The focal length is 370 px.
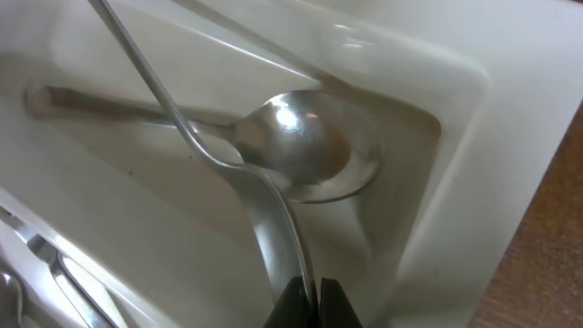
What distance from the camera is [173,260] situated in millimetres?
155

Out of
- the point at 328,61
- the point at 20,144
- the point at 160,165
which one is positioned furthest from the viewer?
the point at 20,144

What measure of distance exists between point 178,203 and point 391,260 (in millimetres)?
95

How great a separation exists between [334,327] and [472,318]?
0.265 ft

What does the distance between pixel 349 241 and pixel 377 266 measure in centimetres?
1.3

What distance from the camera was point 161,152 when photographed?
6.74 inches

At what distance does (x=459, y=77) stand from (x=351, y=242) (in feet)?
0.231

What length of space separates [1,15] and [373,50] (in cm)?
22.1

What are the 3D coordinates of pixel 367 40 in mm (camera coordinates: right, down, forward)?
(29, -47, 136)

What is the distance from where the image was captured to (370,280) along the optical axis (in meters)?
0.129

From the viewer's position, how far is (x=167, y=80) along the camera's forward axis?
174 mm

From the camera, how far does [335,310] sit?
7.3 centimetres

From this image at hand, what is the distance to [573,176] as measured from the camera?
114 mm

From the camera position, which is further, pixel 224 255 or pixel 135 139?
pixel 135 139

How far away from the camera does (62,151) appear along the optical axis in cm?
19.2

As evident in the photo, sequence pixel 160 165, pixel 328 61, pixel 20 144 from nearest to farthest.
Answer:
pixel 328 61, pixel 160 165, pixel 20 144

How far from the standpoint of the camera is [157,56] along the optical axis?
0.178 m

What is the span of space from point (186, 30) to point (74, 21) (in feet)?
0.253

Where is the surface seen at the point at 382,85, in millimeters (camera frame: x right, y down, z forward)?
(34, -30, 135)

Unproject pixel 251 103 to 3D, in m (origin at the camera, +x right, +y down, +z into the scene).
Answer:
(-0.017, -0.026, 0.155)

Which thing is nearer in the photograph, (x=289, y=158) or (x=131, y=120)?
(x=289, y=158)

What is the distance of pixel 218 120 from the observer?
160mm
